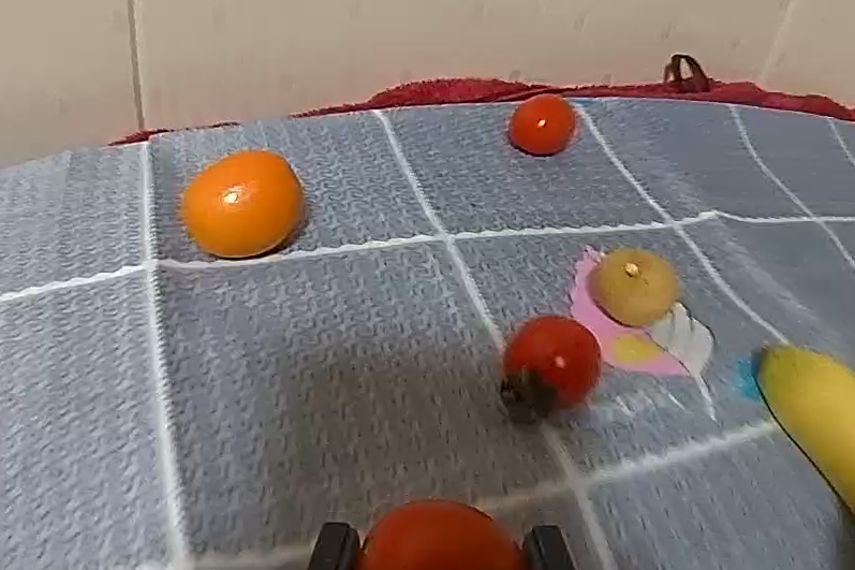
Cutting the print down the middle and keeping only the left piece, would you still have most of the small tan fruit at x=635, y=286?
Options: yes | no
no
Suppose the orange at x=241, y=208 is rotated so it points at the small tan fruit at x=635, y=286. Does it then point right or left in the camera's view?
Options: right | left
right
